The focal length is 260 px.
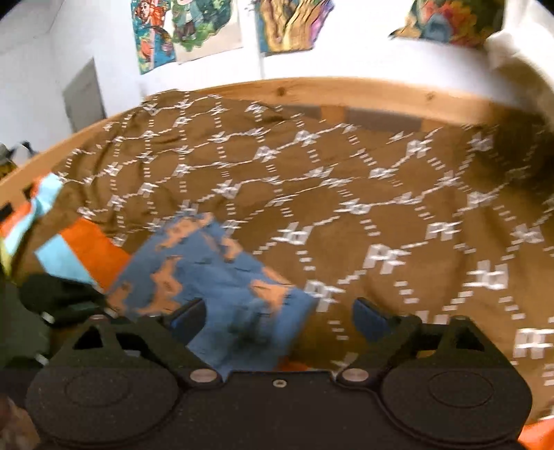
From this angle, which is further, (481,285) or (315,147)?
(315,147)

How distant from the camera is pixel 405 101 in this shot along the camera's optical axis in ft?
1.144

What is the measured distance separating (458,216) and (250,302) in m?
0.225

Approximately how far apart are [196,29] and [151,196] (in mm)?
513

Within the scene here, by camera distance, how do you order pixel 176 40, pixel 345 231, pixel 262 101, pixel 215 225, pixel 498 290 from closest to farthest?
pixel 498 290
pixel 345 231
pixel 215 225
pixel 262 101
pixel 176 40

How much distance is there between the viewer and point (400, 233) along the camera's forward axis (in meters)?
0.235

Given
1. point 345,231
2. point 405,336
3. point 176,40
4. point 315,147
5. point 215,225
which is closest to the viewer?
point 405,336

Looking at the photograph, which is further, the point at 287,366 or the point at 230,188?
the point at 230,188

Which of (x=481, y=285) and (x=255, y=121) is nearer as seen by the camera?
(x=481, y=285)

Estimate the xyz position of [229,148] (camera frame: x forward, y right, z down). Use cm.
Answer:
(43.7, -9.1, -16.0)

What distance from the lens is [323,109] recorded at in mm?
442

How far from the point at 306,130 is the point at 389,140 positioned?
0.143 metres

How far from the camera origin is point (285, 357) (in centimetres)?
20.1

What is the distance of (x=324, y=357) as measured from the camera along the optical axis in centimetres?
19.6

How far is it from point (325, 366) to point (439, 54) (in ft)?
1.677

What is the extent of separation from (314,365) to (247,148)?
1.202 feet

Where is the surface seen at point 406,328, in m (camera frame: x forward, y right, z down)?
(0.081, 0.045, 0.032)

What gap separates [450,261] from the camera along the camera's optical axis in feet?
0.629

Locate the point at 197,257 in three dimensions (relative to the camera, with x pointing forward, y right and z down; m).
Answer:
(0.260, -0.086, 0.019)

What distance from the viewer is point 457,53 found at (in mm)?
285

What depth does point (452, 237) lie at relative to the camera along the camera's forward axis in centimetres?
20.9

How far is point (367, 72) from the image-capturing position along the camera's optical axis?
15.99 inches

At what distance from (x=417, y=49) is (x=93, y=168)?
654mm
